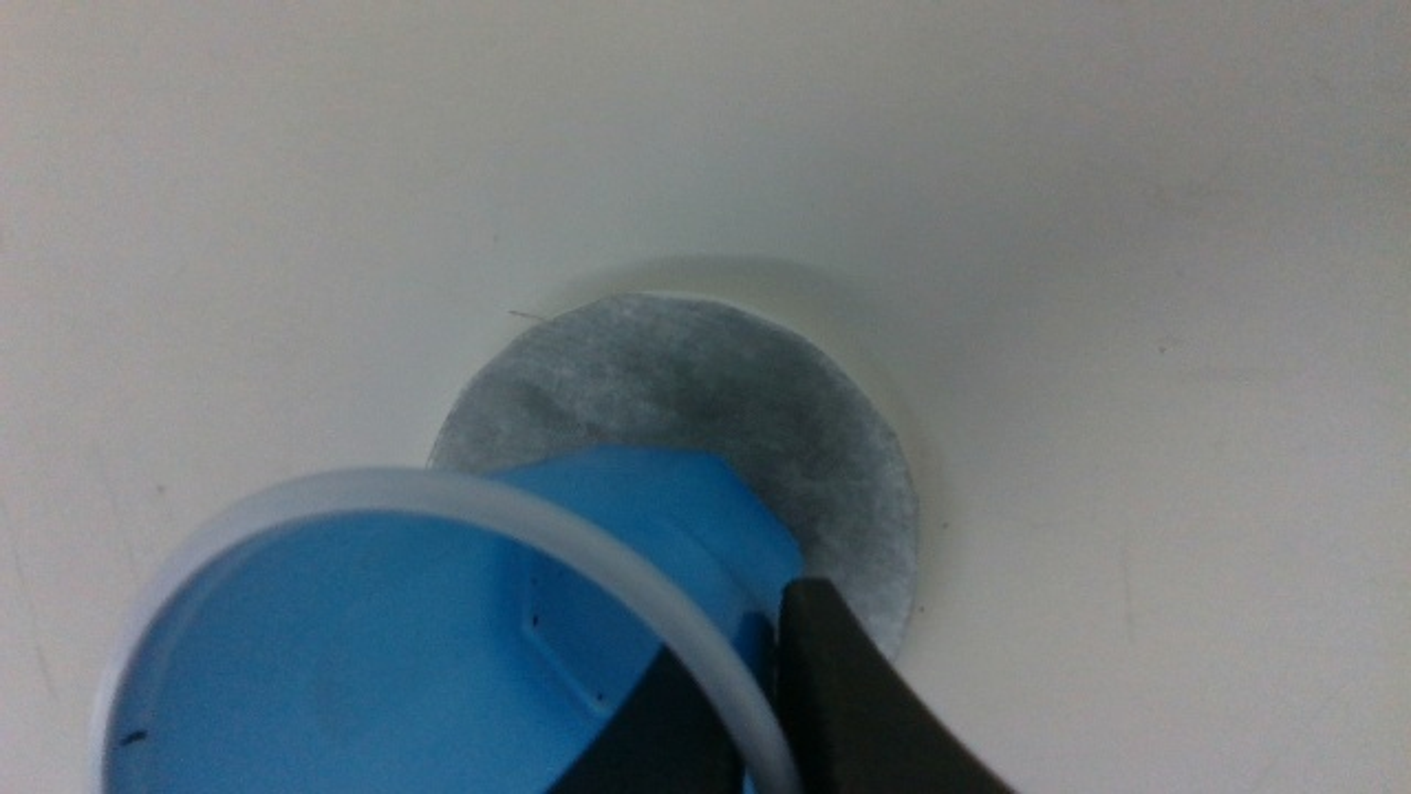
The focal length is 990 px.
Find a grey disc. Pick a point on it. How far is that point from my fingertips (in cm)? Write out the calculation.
Where the fingertips would meet: pixel (752, 671), depth ≈ 11.9 cm
Grey disc: pixel (728, 431), depth ≈ 17.3 cm
Forward = object depth - fingertip depth = 17.3 - 11.9 = 5.4 cm
Right of the fingertips ≈ -0.1 cm
Down from the fingertips ≈ -2.7 cm
Distance = √(forward² + right² + down²) = √(5.4² + (-0.1)² + (-2.7)²) = 6.0 cm
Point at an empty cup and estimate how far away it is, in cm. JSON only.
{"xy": [442, 640], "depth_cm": 17.4}
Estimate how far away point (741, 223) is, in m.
0.174
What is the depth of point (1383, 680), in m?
0.166
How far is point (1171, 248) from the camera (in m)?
0.165
